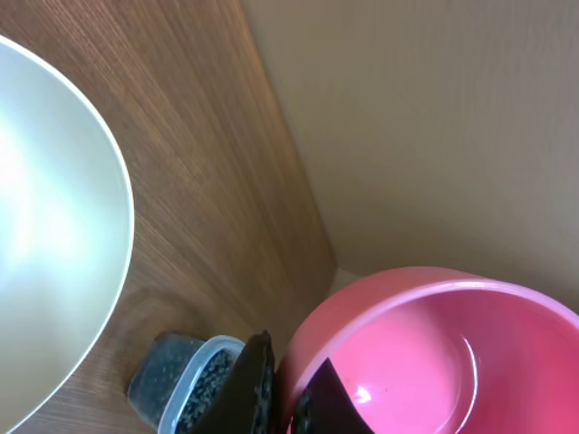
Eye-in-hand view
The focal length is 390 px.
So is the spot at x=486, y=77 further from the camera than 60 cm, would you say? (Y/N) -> N
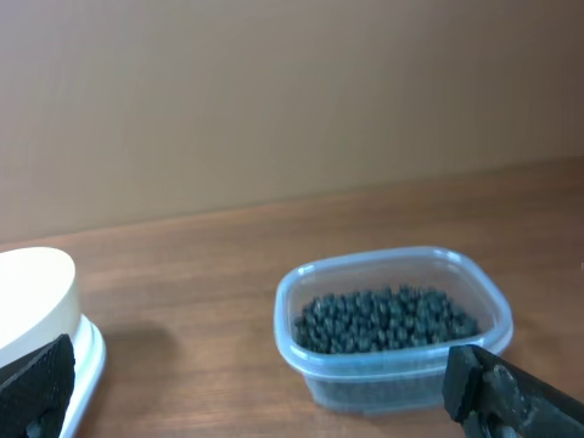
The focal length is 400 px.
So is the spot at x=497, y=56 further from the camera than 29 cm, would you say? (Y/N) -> Y
